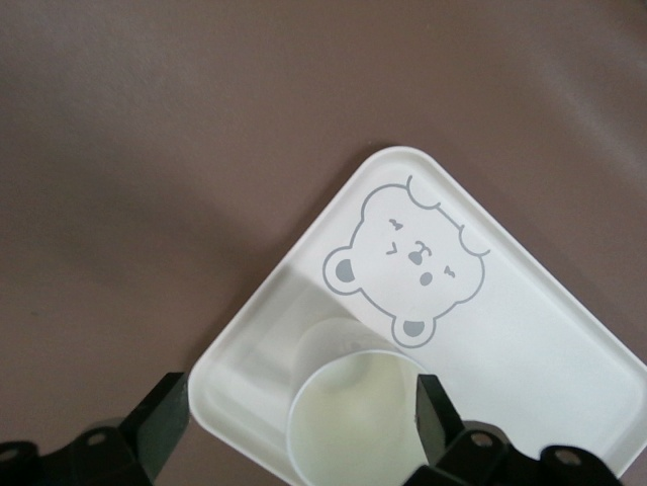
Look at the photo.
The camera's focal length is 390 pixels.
Along the gripper's own axes, the tray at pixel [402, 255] is offset from the fingertips by 6.0 cm right, 4.8 cm up and 10.0 cm forward.
The up/down move of the end effector in its own frame that lines it up with the white cup is 5.0 cm down.
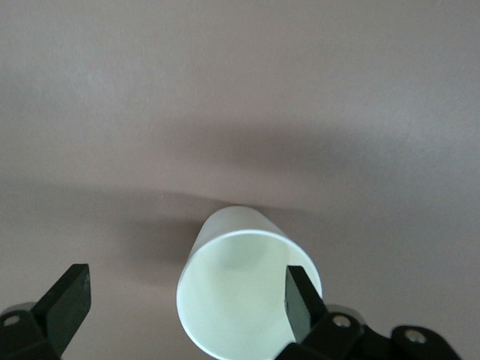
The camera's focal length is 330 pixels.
Along the gripper's own axes, the white cup is offset from the fingertips by 3.5 cm right, 4.0 cm down and 3.8 cm forward.
